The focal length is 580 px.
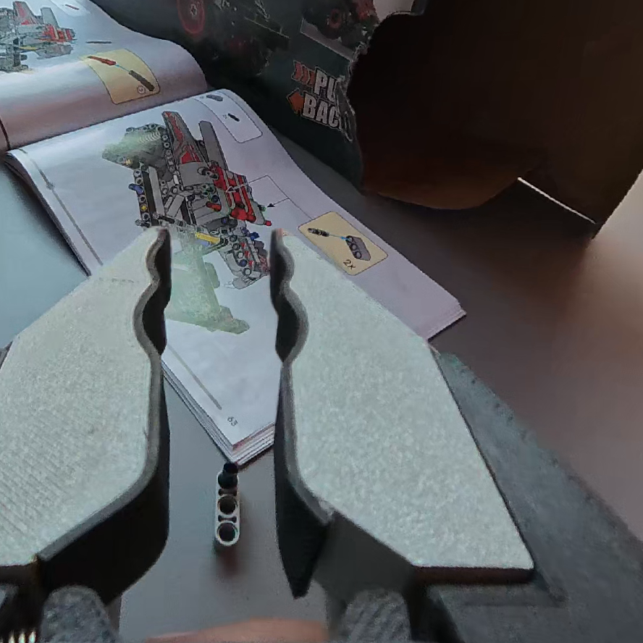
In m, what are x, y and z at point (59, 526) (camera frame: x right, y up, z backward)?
(-0.031, -0.024, -0.064)

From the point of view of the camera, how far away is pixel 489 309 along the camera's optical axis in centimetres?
27.2

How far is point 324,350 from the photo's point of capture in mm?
97

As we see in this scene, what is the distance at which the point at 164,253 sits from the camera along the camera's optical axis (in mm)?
124

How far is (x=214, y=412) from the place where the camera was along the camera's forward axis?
0.203 metres

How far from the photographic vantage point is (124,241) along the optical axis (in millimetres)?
241

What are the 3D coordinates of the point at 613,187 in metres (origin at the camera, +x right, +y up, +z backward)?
(0.137, 0.066, -0.308)

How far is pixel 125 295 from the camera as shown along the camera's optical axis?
0.103 metres

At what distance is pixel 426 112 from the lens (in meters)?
0.340

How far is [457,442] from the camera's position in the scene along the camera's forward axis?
84 mm

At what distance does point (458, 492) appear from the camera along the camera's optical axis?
0.077 m
